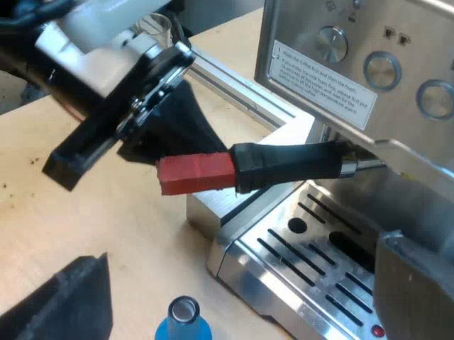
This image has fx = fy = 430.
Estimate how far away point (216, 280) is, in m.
0.434
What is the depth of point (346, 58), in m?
0.228
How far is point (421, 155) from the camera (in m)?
0.227
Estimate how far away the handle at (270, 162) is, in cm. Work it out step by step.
True size ≈ 3.0 cm
Endpoints: (267, 145), (274, 185)
Size in pixels = sqrt((274 - 267)^2 + (185 - 145)^2) = 41 px
Depth = focal length * true size / size in pixels = 430 * 3.0 / 41 = 31.5 cm
